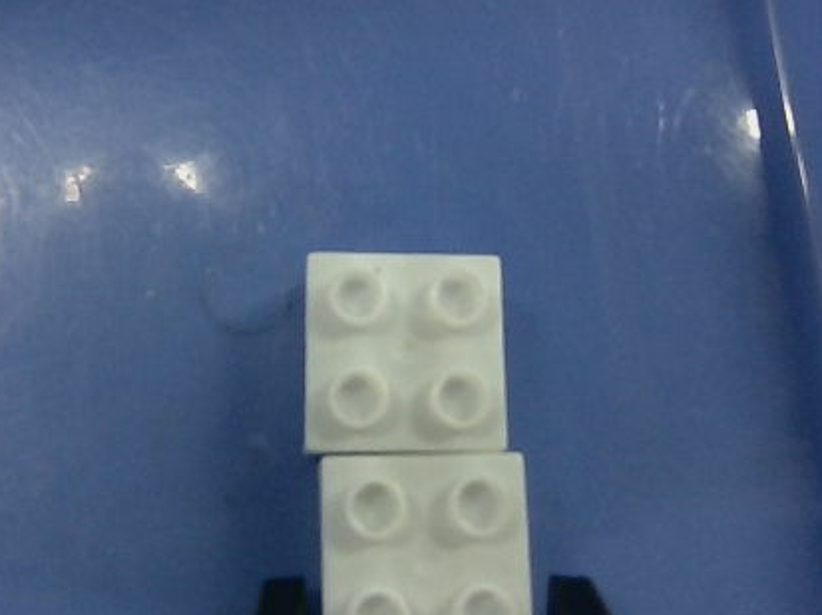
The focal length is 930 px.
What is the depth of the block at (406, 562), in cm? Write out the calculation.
Actual size ≈ 3.1 cm
Endpoints: (324, 564), (529, 560)
Size in pixels = √((529 − 324)² + (564 − 560)²) = 205 px
Distance from the camera = focal length × actual size ÷ size in pixels = 930 × 3.1 ÷ 205 = 14.1 cm
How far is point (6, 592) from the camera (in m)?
0.153
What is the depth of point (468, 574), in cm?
13.9
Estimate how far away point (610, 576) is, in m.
0.161
